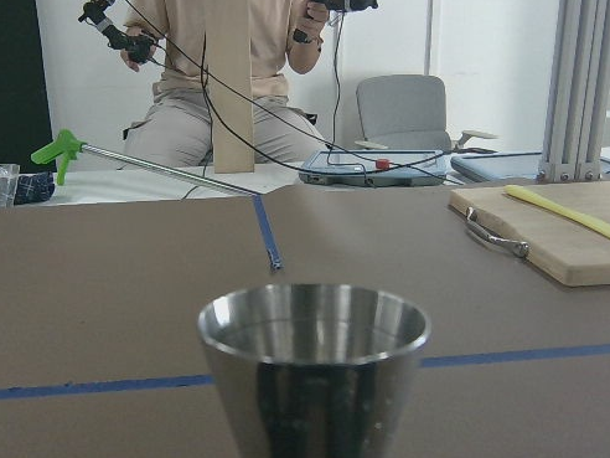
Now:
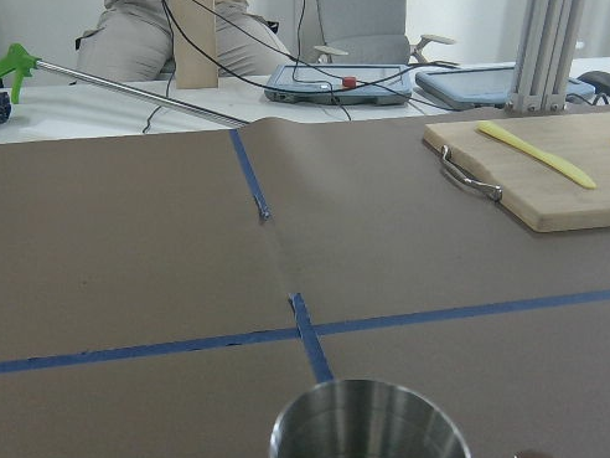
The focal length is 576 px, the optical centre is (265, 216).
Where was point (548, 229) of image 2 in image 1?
[579, 282]
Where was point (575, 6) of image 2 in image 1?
[602, 75]
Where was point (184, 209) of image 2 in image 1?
[195, 261]
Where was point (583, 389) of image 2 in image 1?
out of view
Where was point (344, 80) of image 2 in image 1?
[377, 162]
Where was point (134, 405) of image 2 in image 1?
[107, 436]
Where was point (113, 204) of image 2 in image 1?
[126, 256]
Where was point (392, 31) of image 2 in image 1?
[432, 128]
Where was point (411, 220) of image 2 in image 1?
[429, 273]
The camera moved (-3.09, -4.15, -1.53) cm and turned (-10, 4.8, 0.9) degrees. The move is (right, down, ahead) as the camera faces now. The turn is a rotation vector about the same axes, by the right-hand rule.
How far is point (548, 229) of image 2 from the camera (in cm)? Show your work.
In image 1: (579, 282)
Lens distortion: small
Corrected for the turn = (579, 282) rotated by (10, -4.8, -0.9) degrees = (518, 176)
Parallax in y = 176 - 229 = -53 px
Pixels from centre = 176 - 216 = -40 px
Depth = (focal length * move down - pixels from centre * move ahead) / parallax = (576 * (-4.15) - (-40) * (-1.53)) / (-53) = (-2390.4 - 61.2) / (-53) = -2451.6 / (-53) = 46.3 cm
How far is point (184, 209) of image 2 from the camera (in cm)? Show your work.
In image 1: (195, 261)
Lens distortion: small
Corrected for the turn = (195, 261) rotated by (10, -4.8, -0.9) degrees = (145, 162)
Parallax in y = 162 - 209 = -47 px
Pixels from centre = 162 - 216 = -54 px
Depth = (focal length * move down - pixels from centre * move ahead) / parallax = (576 * (-4.15) - (-54) * (-1.53)) / (-47) = (-2390.4 - 82.62) / (-47) = -2473.02 / (-47) = 52.6 cm
